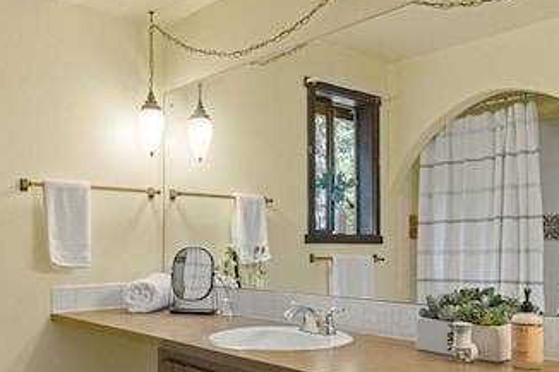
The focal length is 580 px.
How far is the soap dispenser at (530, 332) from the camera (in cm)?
142.9
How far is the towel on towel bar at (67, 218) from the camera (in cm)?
255.3
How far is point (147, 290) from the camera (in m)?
2.574
